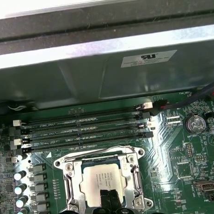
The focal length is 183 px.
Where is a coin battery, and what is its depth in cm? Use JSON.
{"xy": [194, 123], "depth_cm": 20.3}
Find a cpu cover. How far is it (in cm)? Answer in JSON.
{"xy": [102, 179], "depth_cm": 19.6}
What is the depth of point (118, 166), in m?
0.197
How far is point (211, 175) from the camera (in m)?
0.201
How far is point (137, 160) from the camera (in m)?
0.200
